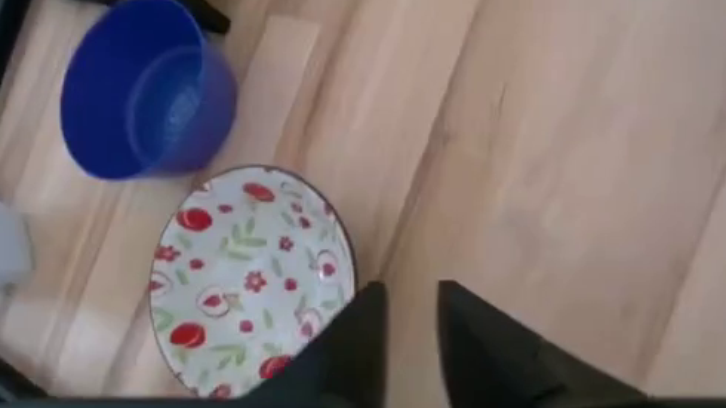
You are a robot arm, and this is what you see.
What distance separates the blue mini bowl at (x=147, y=88) from the camera? [mm] Answer: roughly 339 mm
how to center the jaws on the blue mini bowl at (x=147, y=88)? left or right, up or down, how much
[mm] Answer: left by 170 mm, then up by 29 mm
please estimate depth for the white floral mini bowl at (x=249, y=281)
[mm] Answer: roughly 294 mm
What direction, left or right, puts the gripper in line with the white floral mini bowl at (x=249, y=281)? Answer: left
